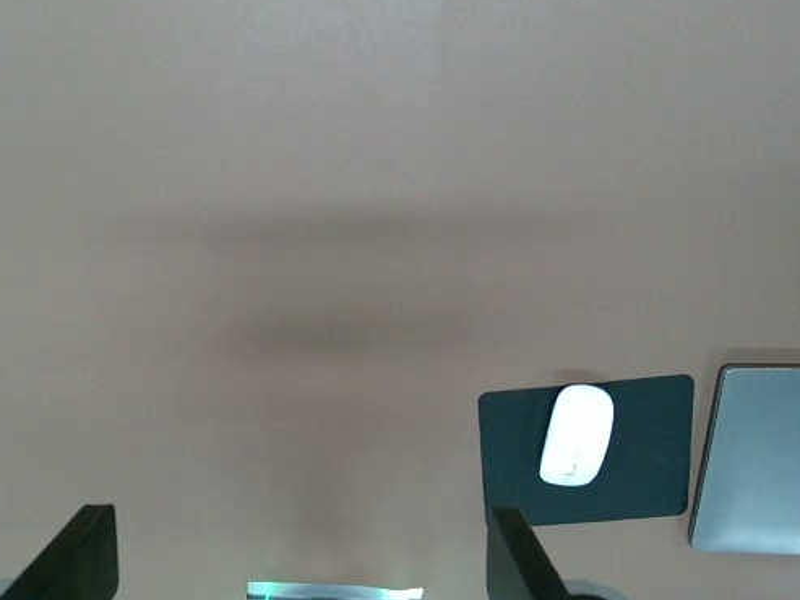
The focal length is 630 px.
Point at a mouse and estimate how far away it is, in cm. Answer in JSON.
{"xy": [576, 433], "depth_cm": 60.2}
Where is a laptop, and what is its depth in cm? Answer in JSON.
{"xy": [784, 458], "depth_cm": 60.9}
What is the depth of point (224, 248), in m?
0.582
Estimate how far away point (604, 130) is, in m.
0.531
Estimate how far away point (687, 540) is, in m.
0.654
